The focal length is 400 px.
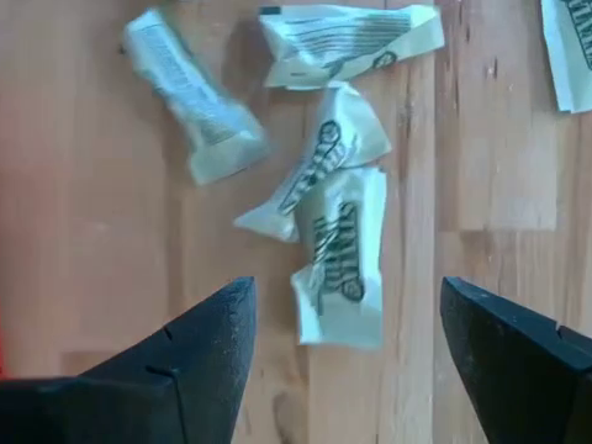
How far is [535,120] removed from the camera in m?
0.136

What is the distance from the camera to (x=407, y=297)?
13.9cm

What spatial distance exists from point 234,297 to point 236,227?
5.1 centimetres

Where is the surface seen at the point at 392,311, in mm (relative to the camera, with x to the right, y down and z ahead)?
(34, 31, 139)

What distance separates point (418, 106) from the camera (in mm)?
138

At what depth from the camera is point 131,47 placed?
0.427 feet

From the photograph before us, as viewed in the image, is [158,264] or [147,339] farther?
[158,264]

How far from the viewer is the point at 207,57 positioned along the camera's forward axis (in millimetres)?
140

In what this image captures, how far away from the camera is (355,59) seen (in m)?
0.132

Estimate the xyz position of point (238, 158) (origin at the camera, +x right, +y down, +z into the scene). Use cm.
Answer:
(-1.9, -2.1, 13.6)

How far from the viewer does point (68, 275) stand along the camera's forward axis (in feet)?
0.471

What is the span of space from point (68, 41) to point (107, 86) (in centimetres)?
2.1

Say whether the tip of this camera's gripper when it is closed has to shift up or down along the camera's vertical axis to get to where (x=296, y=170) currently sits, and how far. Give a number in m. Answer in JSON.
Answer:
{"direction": "up", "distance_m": 0.036}

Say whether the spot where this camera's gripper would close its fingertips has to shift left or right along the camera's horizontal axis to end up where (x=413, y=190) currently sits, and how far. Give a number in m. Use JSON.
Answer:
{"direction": "right", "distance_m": 0.025}

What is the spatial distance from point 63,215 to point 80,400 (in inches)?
4.76

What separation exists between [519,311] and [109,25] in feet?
0.505

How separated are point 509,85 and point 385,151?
0.050 metres

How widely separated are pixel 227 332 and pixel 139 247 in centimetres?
7.4

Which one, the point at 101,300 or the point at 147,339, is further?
the point at 101,300

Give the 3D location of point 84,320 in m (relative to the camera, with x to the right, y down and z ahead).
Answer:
(-0.074, 0.034, 0.143)

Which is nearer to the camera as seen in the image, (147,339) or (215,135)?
(147,339)

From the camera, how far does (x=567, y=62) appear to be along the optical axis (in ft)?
0.437

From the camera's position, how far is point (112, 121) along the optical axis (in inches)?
5.59

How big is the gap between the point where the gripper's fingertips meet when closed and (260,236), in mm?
45

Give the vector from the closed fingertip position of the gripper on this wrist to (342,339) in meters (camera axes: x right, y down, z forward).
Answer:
(0.000, 0.022, 0.029)
